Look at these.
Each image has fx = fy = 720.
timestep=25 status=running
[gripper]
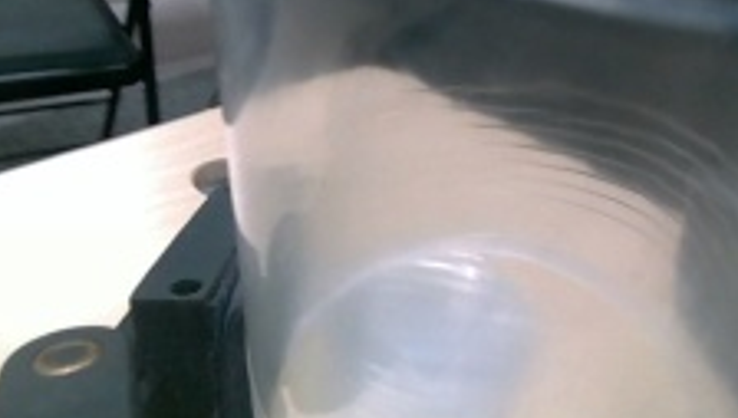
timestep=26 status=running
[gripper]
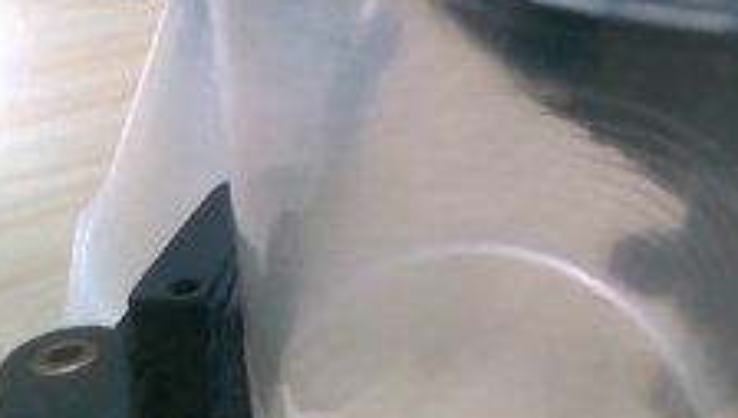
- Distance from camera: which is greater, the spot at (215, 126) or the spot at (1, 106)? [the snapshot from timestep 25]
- the spot at (1, 106)
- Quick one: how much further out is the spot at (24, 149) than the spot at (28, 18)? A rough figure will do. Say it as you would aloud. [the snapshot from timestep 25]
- thirty-four centimetres
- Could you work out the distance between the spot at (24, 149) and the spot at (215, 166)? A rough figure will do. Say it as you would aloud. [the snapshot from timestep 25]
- one hundred thirteen centimetres
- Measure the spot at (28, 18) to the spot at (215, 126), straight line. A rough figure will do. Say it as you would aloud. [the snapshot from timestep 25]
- seventy-five centimetres
